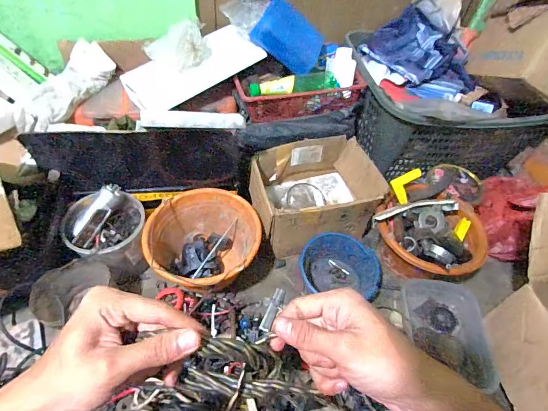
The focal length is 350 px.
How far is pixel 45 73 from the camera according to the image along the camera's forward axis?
864 millimetres

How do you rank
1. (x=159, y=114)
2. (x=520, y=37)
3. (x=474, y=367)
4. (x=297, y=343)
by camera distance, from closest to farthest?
(x=297, y=343), (x=159, y=114), (x=474, y=367), (x=520, y=37)

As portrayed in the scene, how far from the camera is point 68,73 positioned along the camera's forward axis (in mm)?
841

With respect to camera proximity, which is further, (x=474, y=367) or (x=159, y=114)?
(x=474, y=367)

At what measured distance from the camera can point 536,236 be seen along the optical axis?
0.69m

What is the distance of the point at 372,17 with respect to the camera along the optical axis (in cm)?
102.7

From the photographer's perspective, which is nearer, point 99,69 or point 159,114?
point 159,114

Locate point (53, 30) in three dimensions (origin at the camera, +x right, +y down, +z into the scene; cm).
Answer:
(-55.8, -44.4, 87.9)

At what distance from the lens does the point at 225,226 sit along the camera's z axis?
898mm

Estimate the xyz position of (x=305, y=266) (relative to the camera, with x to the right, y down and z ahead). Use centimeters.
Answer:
(8.4, 16.1, 91.0)

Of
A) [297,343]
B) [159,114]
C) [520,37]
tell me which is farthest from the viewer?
[520,37]

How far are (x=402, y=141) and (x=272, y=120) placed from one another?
34.9 centimetres

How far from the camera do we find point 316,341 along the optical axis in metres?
0.26

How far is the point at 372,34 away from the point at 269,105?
1.333 ft

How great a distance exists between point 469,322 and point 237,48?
35.29 inches

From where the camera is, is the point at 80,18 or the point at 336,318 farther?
the point at 80,18

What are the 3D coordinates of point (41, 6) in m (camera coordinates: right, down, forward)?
(-0.561, -0.481, 0.839)

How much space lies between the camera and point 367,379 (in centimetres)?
24.7

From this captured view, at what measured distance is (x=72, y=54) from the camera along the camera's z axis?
86.4 cm

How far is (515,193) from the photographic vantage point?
0.96 m

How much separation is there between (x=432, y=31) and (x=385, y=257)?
660 mm

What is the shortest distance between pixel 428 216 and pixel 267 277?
0.42 metres

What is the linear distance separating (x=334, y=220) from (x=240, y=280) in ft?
0.92
